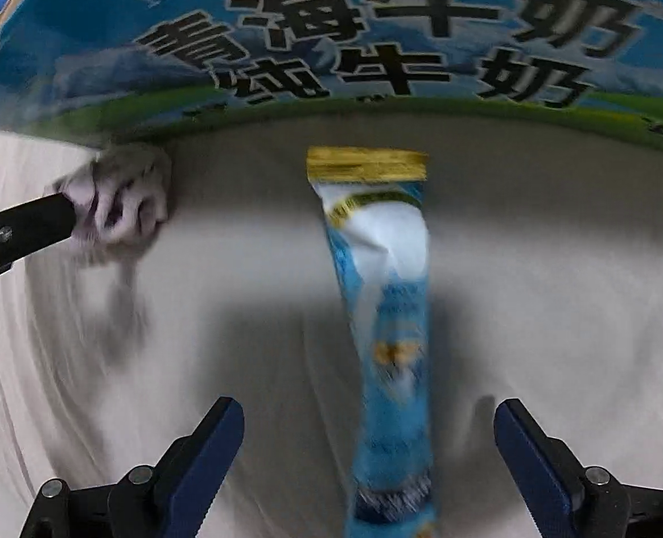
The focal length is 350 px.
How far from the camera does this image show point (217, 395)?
187 millimetres

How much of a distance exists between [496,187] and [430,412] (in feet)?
0.35

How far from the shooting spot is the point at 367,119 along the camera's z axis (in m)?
0.16

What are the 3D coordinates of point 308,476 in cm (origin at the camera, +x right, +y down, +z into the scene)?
(-1.5, 11.3, 16.9)

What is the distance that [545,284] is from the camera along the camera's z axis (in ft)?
0.44

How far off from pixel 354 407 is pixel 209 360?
0.09 metres

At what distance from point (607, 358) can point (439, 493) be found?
0.11 m

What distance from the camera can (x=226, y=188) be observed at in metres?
0.19

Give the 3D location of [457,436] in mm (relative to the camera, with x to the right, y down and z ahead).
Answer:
(59, 79, 145)

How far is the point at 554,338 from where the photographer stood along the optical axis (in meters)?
0.13

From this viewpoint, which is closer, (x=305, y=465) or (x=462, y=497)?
(x=462, y=497)

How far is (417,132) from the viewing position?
15.4 centimetres

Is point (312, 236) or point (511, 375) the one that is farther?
point (312, 236)

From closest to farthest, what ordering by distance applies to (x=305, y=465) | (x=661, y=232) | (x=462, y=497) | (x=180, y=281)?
(x=661, y=232), (x=462, y=497), (x=305, y=465), (x=180, y=281)

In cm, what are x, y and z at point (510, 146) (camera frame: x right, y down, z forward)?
(8.0, -5.9, 14.0)

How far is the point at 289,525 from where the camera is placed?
173 millimetres

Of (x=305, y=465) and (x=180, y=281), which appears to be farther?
(x=180, y=281)

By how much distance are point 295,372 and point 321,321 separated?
0.03m

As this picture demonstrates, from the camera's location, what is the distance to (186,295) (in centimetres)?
19.4

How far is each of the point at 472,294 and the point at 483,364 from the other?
3.2cm

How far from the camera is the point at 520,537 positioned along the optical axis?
0.13 metres

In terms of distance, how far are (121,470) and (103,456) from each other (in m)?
0.03

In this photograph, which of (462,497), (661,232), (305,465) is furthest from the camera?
(305,465)
